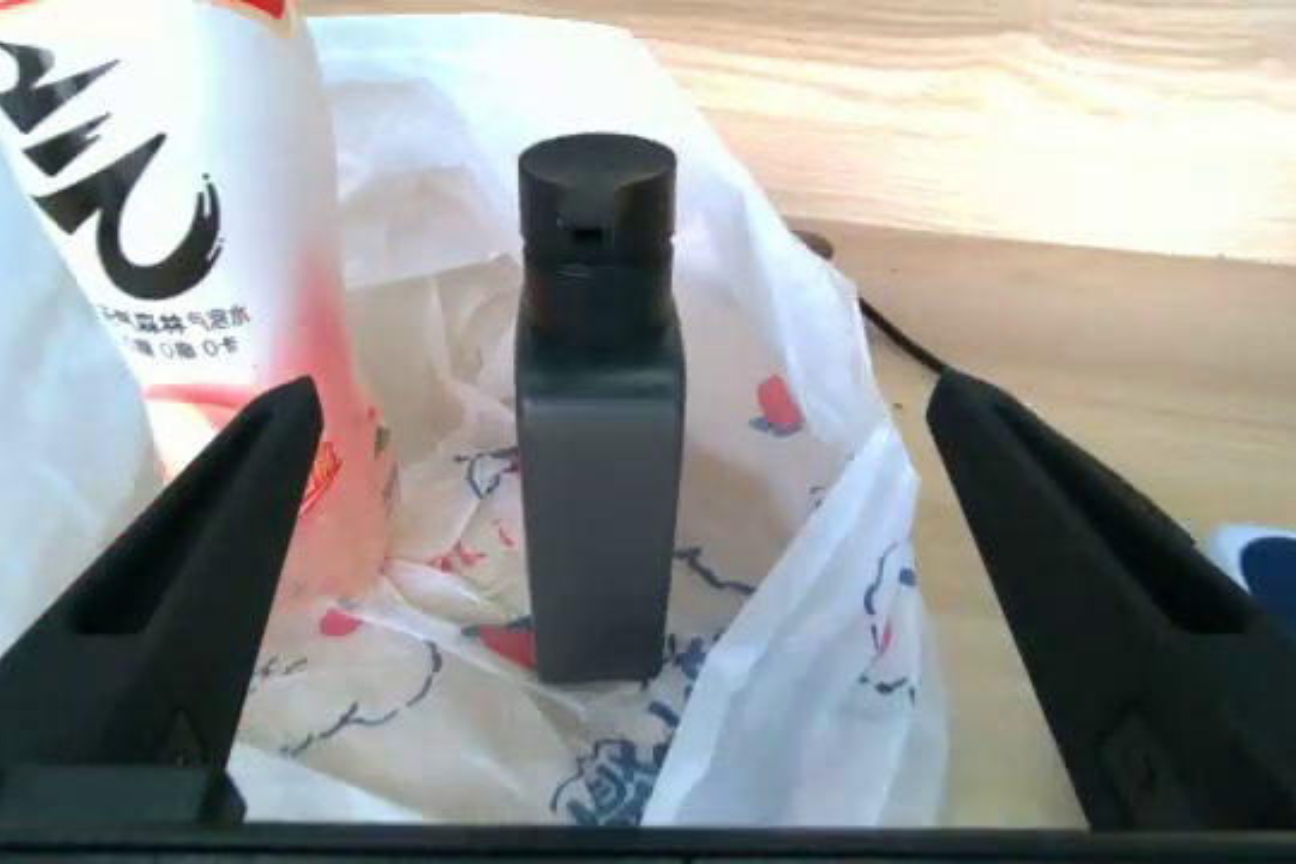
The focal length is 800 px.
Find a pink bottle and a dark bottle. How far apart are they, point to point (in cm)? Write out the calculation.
Pink bottle: pixel (152, 97), depth ≈ 12.7 cm
Dark bottle: pixel (601, 339), depth ≈ 14.6 cm
Difference across the image ≈ 8.2 cm
Depth difference = 14.6 - 12.7 = 1.9 cm
Straight-line distance = √(difference across the image² + depth difference²) = √(8.2² + 1.9²) = 8.4 cm
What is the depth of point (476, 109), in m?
0.239
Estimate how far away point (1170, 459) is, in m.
0.301
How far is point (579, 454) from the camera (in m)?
0.153
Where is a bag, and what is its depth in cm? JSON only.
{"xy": [402, 728], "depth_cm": 21.6}
